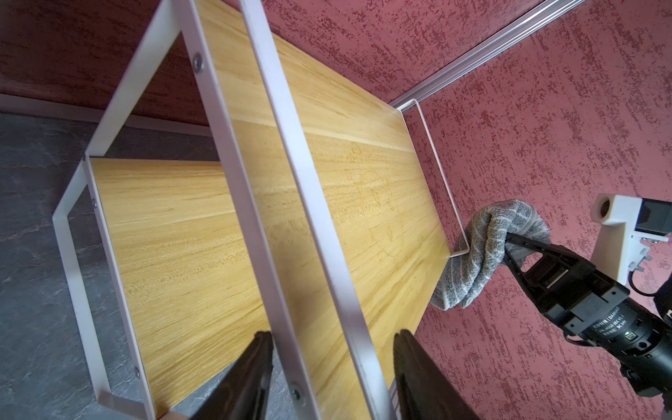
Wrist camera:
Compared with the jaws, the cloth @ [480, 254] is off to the right.
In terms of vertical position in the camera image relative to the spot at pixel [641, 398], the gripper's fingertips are further up.
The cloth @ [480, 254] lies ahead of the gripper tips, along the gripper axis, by 169 mm.
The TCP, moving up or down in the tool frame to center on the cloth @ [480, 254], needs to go 88 mm down.
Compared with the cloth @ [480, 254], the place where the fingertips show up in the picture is lower.
